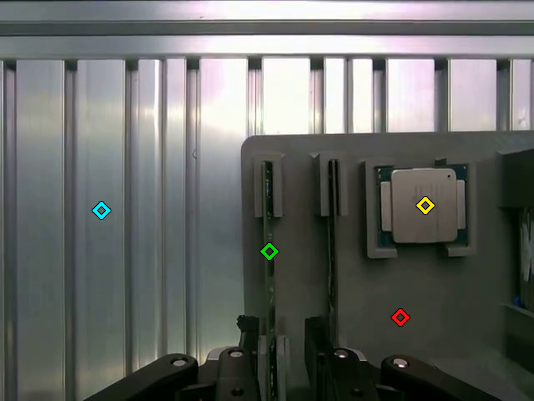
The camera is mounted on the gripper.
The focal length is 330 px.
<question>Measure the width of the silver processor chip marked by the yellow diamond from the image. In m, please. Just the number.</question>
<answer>0.038</answer>
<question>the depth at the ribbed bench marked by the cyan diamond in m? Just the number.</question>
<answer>0.209</answer>
